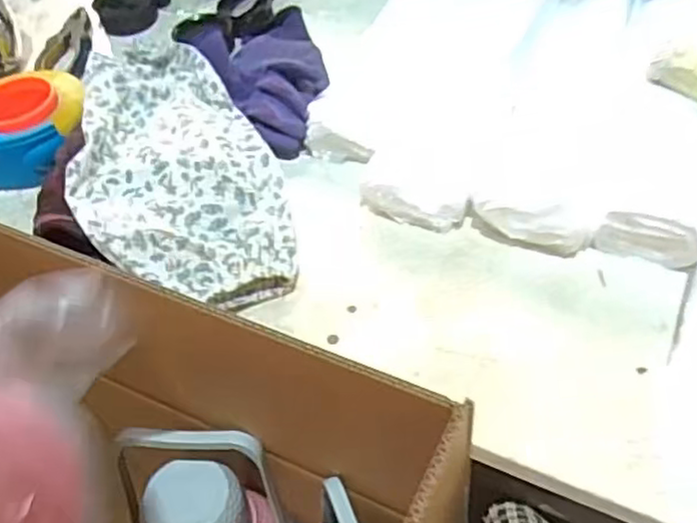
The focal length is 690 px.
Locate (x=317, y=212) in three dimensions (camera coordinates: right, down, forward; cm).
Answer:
(-2.8, -4.4, 63.1)

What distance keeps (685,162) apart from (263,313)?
15.33 inches

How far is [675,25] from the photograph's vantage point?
0.697 m

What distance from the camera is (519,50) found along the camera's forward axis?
0.716 metres

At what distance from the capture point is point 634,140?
0.626 metres

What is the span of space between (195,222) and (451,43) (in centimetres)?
36.1

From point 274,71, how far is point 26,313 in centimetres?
36.1

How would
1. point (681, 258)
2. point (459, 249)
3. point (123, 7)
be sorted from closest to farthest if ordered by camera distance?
point (681, 258), point (459, 249), point (123, 7)

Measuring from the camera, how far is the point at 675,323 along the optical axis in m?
0.513

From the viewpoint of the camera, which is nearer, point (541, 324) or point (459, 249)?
point (541, 324)

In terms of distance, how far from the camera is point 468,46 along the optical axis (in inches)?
29.34

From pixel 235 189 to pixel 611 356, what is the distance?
1.091 feet

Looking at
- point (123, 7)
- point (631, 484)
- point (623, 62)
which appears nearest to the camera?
point (631, 484)

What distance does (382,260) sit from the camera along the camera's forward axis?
23.13 inches

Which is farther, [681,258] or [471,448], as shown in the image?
[681,258]

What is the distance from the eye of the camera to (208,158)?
0.608 m

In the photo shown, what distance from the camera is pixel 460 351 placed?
0.521 meters

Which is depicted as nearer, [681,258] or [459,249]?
[681,258]

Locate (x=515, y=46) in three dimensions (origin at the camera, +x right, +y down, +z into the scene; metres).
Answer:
(0.173, -0.223, 0.720)

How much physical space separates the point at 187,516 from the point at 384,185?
364mm

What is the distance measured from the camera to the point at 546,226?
0.556 meters

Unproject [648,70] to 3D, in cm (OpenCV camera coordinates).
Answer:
(28.2, -17.9, 64.8)

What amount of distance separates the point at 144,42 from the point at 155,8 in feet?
0.595
